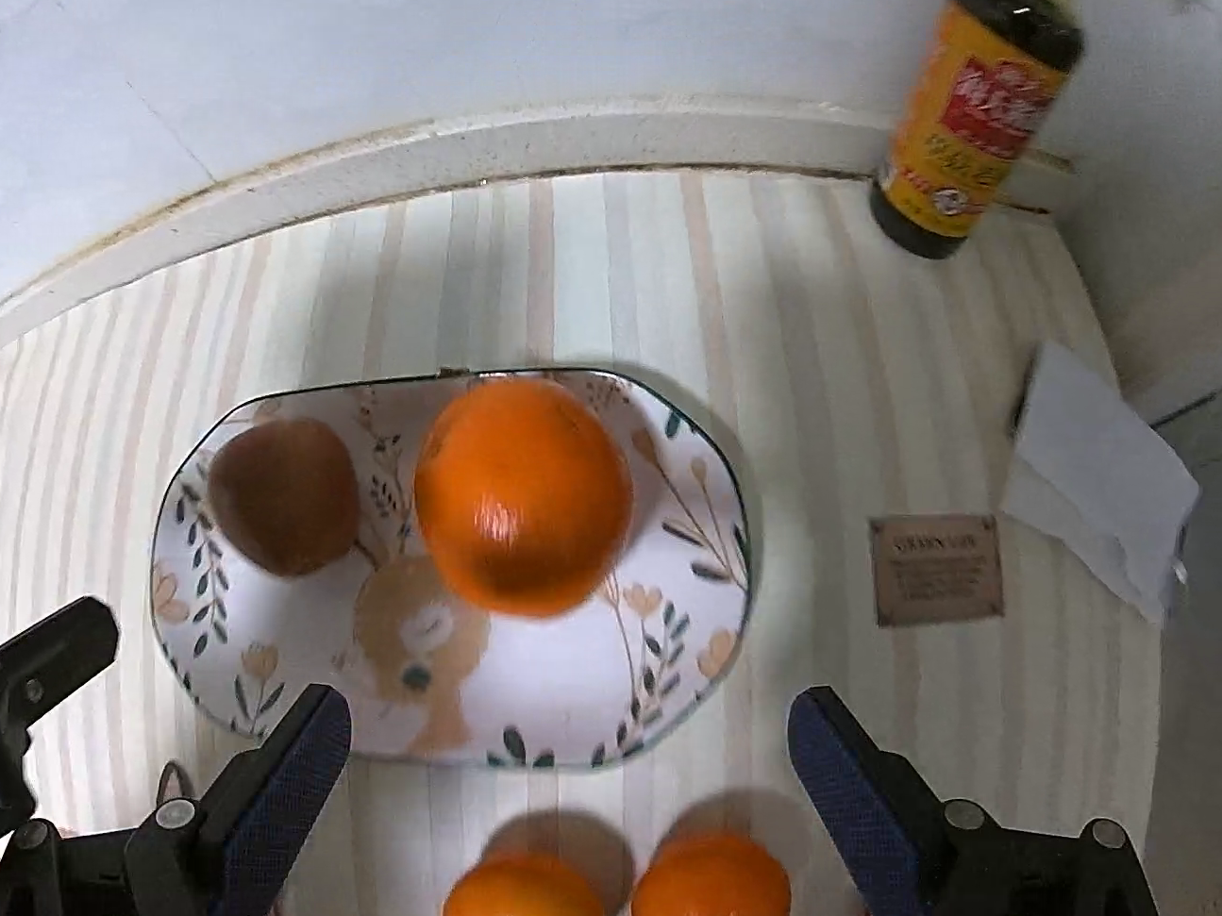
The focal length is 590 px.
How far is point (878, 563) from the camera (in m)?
0.232
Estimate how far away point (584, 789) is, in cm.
22.9
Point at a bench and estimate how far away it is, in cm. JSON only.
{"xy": [100, 419], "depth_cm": 29.7}
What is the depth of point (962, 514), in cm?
23.1
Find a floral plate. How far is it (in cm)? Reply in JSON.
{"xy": [666, 692], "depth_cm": 21.3}
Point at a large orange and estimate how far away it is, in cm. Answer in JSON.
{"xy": [525, 494], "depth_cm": 17.3}
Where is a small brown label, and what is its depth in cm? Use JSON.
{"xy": [937, 570], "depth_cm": 22.8}
